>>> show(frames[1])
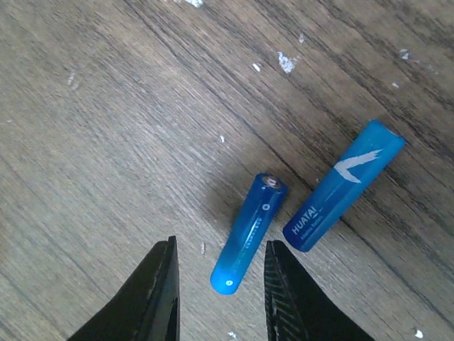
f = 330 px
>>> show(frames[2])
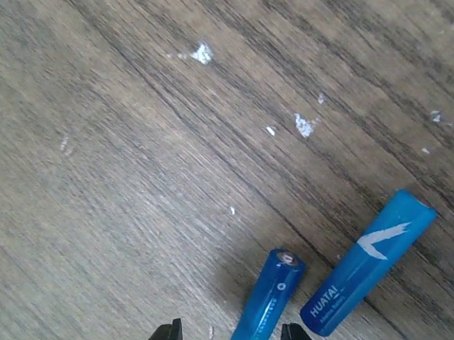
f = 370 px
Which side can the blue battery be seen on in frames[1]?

right

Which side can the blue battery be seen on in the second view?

right

